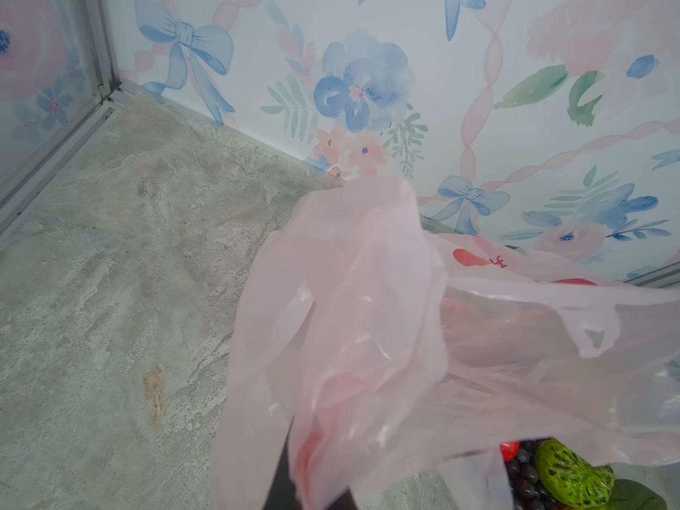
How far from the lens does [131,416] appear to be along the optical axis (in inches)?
10.08

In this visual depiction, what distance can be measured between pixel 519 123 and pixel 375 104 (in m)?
0.24

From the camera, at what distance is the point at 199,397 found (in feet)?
0.95

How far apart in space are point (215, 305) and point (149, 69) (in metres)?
0.40

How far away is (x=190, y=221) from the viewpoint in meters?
0.38

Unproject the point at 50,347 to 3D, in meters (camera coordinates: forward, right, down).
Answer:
(0.250, -0.285, 0.084)

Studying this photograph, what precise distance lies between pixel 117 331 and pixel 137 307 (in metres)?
0.03

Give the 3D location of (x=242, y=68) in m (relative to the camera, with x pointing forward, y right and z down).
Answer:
(0.446, -0.158, -0.276)

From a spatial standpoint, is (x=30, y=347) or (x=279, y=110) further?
(x=279, y=110)

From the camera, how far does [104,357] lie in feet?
0.87

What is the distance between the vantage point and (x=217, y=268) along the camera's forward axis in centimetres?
36.5

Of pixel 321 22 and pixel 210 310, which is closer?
pixel 210 310

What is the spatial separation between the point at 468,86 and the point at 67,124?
0.61m

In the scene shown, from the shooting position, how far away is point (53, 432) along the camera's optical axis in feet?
0.74

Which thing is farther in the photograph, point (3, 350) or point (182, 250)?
point (182, 250)

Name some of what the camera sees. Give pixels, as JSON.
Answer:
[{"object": "film", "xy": [375, 330]}]

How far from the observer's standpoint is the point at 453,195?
613 mm

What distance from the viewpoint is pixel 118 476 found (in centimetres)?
23.3
